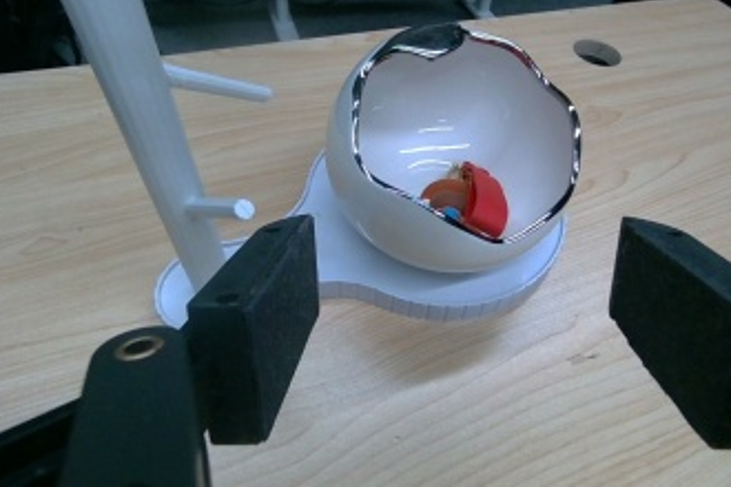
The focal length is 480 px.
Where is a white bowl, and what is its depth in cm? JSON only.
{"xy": [448, 100], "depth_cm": 29.3}
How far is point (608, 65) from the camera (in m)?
0.47
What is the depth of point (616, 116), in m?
0.42
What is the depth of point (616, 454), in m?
0.23
